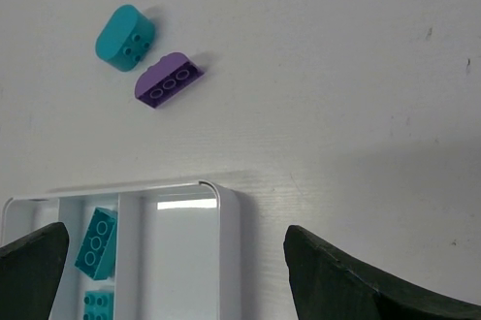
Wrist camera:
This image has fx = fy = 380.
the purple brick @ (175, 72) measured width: 35 mm.
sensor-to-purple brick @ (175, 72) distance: 356 mm.
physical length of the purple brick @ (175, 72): 61 mm.
